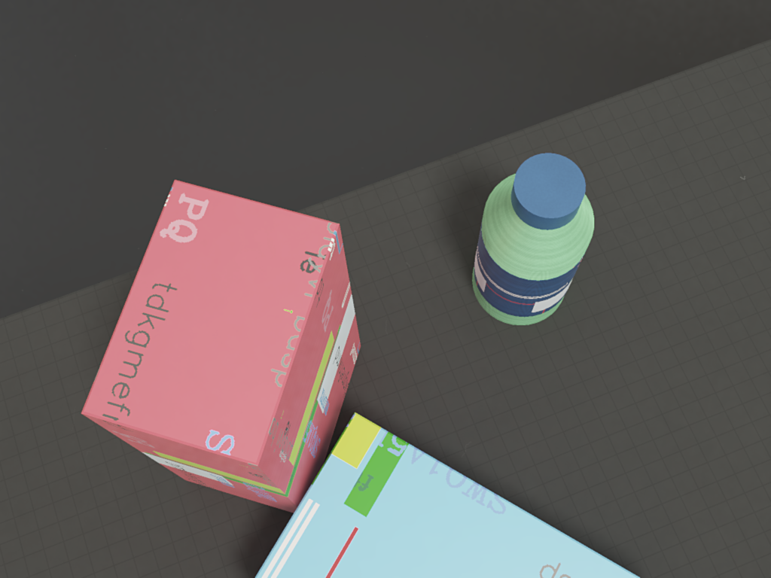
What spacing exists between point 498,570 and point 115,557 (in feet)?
0.634

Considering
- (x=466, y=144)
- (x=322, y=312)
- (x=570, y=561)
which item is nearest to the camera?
(x=322, y=312)

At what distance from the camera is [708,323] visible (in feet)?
1.688

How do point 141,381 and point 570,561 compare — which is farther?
point 570,561

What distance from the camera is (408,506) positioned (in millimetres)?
427

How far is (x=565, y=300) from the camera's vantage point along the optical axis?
520 mm

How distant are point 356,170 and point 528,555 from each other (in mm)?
924

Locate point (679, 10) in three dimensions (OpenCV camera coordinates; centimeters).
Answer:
(41.0, -38.8, 136.5)

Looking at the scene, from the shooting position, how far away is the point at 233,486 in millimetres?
442

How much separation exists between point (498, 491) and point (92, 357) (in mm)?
223

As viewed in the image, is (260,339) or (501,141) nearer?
(260,339)

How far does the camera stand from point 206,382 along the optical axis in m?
0.338

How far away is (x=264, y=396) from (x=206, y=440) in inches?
0.96

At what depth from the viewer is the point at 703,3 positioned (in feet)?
4.489

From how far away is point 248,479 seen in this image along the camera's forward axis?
383 millimetres

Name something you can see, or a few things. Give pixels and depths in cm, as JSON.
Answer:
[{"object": "box", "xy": [233, 347], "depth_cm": 34.2}]

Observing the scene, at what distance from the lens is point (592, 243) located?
1.740 ft

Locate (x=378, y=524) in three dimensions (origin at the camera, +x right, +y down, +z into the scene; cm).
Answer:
(-0.3, 10.3, 42.5)
